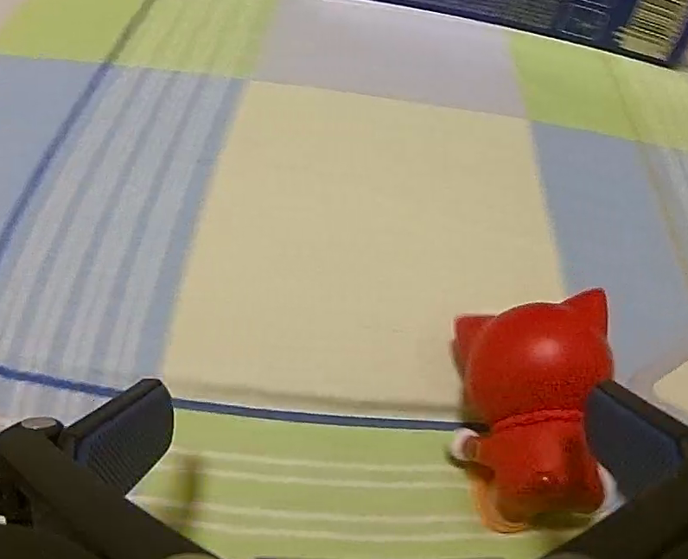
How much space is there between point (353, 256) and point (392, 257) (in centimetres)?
1.5

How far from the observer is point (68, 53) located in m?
0.286

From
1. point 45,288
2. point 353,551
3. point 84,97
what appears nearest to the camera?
point 353,551

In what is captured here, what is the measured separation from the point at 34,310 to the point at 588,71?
1.077ft

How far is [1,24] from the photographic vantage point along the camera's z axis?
11.52 inches

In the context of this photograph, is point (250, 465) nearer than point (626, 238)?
Yes

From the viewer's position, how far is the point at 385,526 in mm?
176

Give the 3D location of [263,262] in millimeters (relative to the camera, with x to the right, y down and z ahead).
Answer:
(-29, -6, 229)

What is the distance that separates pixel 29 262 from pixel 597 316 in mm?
191

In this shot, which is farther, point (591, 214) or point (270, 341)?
point (591, 214)

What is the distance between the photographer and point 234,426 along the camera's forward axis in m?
0.188

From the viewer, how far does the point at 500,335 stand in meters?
0.185

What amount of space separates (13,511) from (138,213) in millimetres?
161

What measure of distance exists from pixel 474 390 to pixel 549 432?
0.027 m

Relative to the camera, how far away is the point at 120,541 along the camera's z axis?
2.68 inches

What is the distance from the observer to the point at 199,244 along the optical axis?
22.9 cm

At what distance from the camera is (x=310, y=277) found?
0.747 feet

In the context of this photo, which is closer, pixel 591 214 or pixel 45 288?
pixel 45 288

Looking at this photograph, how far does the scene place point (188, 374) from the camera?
196mm

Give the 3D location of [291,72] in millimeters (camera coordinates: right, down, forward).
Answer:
(-26, -101, 303)

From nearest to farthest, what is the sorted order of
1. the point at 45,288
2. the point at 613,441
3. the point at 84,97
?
1. the point at 613,441
2. the point at 45,288
3. the point at 84,97

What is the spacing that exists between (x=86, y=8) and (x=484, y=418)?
294 millimetres

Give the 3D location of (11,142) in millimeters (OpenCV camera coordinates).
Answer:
(-142, -55, 243)
